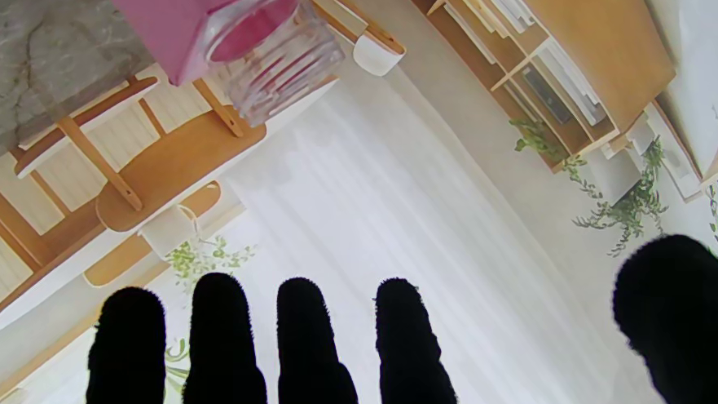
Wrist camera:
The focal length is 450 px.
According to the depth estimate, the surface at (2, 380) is 385 millimeters from the camera.
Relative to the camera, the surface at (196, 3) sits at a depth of 133 millimeters.
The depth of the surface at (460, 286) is 452 millimeters.
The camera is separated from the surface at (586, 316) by 478 millimeters.
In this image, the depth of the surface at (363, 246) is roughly 443 millimeters.
